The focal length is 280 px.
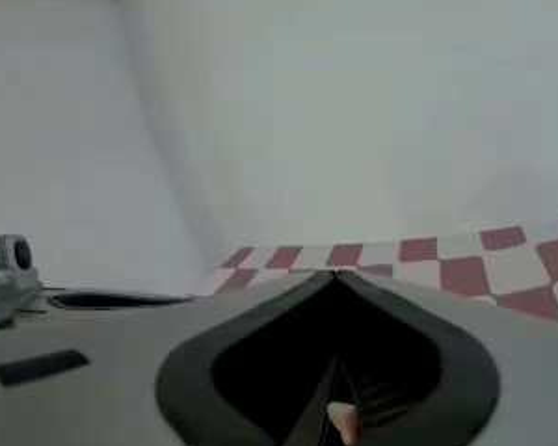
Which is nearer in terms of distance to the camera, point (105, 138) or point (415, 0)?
point (415, 0)

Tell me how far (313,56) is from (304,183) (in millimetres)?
530

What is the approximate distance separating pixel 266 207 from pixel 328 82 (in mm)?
659

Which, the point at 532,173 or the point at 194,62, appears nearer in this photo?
the point at 532,173

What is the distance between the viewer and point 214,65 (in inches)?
44.19

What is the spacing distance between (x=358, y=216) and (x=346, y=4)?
84.2cm

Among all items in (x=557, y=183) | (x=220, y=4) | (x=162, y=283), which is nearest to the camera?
(x=557, y=183)

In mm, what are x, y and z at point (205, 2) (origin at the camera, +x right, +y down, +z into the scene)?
(-372, -925, 986)

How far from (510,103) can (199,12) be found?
1332mm

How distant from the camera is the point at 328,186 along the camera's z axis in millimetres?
1159

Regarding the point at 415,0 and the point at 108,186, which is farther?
the point at 108,186

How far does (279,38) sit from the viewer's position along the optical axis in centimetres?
92.6

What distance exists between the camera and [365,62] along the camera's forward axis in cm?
83.3

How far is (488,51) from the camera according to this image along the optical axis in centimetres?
62.2

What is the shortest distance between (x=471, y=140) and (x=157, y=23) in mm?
1543

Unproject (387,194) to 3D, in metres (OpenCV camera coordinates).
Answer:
(0.422, -0.099, 1.052)

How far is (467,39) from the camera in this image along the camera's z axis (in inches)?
25.04

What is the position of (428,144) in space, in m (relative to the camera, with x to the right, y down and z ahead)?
(0.530, -0.260, 0.878)

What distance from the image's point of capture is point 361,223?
1.175 m

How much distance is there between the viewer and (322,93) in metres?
0.966

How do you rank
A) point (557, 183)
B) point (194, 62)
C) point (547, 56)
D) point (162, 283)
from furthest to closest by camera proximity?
point (162, 283), point (194, 62), point (557, 183), point (547, 56)

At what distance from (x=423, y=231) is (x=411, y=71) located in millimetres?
635

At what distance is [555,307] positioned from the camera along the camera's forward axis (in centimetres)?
23.8
